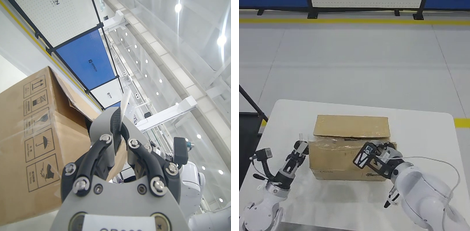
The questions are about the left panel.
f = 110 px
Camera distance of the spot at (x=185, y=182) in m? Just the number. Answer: 0.31
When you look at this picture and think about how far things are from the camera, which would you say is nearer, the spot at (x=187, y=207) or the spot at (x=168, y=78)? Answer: spot at (x=187, y=207)
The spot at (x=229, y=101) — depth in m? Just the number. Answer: 6.02
